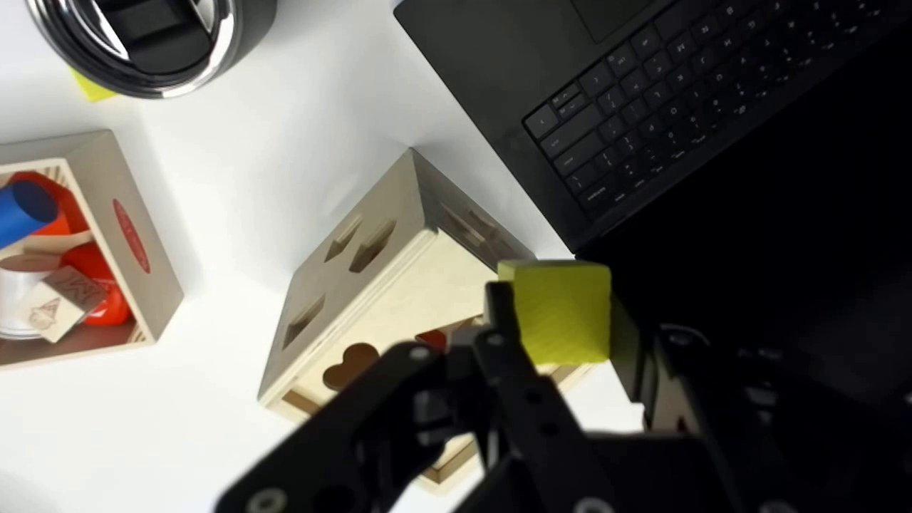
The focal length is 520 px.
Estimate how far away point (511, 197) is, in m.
0.411
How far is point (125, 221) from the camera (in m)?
0.347
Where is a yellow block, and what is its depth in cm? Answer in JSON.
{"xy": [561, 289], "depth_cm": 16.2}
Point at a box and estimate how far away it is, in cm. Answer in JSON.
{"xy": [80, 161], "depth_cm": 30.9}
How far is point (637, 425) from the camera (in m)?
0.555
